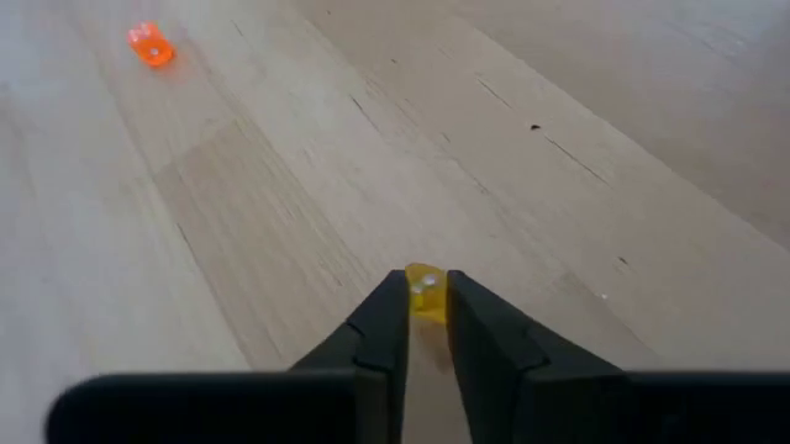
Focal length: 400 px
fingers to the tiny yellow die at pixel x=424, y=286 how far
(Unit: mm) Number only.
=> 5
